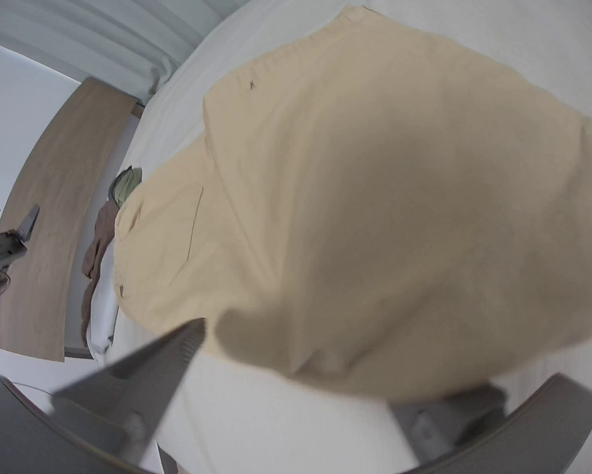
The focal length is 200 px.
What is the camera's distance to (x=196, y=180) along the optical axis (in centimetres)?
20.5

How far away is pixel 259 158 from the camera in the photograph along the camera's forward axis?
134 mm

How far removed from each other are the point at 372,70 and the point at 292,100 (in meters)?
0.063

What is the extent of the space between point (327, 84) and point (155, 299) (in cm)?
22.9

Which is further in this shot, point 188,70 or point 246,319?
point 188,70

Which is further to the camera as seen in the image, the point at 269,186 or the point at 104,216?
the point at 104,216

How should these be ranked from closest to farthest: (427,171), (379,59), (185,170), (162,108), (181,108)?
(427,171) → (379,59) → (185,170) → (181,108) → (162,108)

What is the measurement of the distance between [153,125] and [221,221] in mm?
689

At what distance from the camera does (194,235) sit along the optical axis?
0.539ft

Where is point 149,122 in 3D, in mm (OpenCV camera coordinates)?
(-595, -460, 623)

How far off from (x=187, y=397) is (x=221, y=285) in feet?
0.465

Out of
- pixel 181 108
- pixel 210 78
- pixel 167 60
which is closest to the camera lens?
pixel 210 78

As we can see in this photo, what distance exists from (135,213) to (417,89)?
35.7 centimetres

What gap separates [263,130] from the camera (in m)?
0.135

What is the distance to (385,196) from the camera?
0.093 m

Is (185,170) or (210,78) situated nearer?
(185,170)

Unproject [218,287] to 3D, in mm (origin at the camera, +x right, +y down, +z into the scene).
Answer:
(-50, 34, 126)

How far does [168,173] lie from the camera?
229mm

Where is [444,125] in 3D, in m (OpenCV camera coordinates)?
(0.082, -0.058, 0.087)

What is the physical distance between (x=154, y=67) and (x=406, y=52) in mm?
1384

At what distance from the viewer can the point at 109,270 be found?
326mm

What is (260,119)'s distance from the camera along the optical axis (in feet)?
0.460

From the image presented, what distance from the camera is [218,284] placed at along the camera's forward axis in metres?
0.128
